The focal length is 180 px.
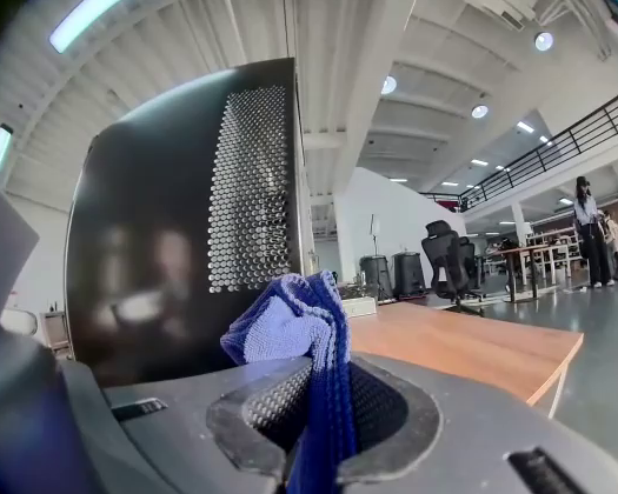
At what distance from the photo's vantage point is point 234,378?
65 mm

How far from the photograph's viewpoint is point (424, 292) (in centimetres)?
340.2

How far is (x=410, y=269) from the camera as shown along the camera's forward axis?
11.411 feet

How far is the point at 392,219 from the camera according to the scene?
4005 millimetres

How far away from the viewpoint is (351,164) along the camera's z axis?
264.1cm

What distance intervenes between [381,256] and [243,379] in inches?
151.79

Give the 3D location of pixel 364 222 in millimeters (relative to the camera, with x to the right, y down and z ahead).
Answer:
(1248, -562, 3909)

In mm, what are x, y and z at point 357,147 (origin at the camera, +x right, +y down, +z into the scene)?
(633, -1378, 2239)

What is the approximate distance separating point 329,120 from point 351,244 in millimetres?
2428

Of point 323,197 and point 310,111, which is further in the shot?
point 323,197

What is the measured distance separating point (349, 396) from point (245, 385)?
0.165 feet

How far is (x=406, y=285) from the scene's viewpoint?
133.08 inches

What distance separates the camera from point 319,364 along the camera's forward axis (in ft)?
0.26

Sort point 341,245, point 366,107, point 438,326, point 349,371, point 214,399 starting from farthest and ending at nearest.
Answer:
point 341,245 → point 366,107 → point 438,326 → point 349,371 → point 214,399

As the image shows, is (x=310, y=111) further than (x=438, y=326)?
Yes

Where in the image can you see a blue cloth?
(281, 326)

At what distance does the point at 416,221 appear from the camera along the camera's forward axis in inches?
160.44

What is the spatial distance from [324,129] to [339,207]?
1.93 meters
